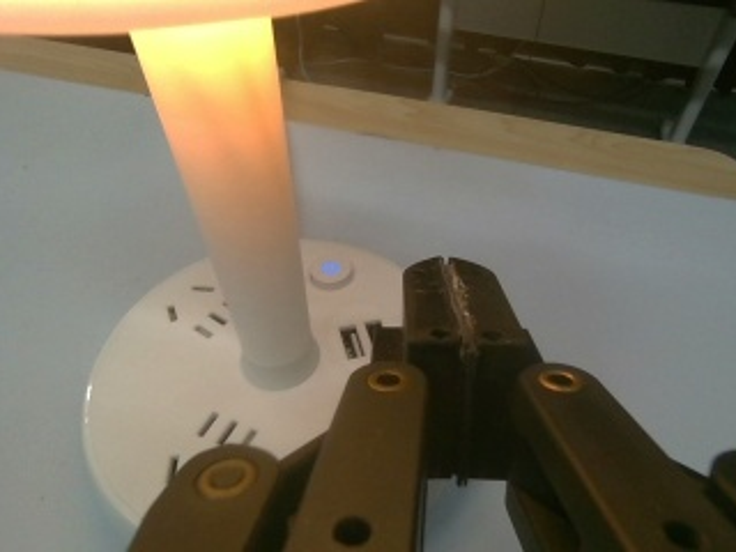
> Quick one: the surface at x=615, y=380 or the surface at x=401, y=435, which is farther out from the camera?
As for the surface at x=401, y=435 and the surface at x=615, y=380, the farther away is the surface at x=615, y=380.
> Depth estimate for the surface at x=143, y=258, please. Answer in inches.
The surface at x=143, y=258 sits 9.2 in from the camera.
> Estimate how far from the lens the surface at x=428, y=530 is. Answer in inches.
The distance from the camera to the surface at x=428, y=530 comes out to 6.0 in.
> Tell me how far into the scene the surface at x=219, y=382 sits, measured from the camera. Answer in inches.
Along the camera's viewing axis, the surface at x=219, y=382 is 6.0 in out.
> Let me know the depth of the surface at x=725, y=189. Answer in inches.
In this image, the depth of the surface at x=725, y=189 is roughly 12.5 in.
